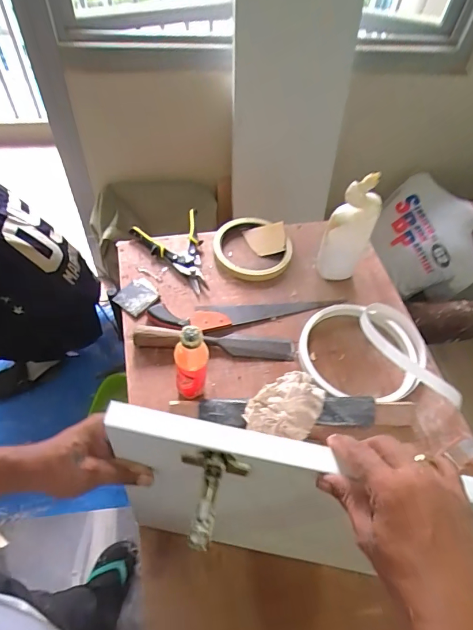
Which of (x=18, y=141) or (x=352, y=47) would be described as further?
(x=18, y=141)

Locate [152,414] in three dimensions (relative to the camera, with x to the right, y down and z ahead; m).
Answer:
(-0.075, 0.089, 0.370)

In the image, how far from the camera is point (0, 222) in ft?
3.767

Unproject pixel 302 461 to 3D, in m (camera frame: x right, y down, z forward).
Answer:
(0.057, 0.127, 0.359)

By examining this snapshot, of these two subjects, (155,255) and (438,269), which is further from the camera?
(438,269)

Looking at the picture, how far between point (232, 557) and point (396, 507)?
414mm

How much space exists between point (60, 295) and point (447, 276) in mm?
1286

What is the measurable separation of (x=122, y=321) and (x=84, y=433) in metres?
0.456

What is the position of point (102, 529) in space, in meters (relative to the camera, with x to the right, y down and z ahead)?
(-0.417, 0.667, 1.291)

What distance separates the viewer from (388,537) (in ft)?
0.949

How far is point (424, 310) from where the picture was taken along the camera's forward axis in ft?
4.549

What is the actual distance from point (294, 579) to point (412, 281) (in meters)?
1.100

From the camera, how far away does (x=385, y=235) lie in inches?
56.26

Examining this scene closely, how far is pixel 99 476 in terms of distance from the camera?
411 millimetres

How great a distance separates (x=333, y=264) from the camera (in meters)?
0.921

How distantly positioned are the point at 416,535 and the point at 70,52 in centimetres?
138.3

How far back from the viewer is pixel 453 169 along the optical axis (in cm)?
146.8

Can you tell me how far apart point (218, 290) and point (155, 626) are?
59.4 centimetres

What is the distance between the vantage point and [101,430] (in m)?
0.417

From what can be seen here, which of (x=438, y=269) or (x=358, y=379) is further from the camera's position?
(x=438, y=269)

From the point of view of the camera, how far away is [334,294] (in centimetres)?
95.2

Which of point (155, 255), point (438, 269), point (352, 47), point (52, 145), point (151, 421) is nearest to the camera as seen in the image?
point (151, 421)

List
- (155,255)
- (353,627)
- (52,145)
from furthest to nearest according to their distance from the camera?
1. (52,145)
2. (155,255)
3. (353,627)
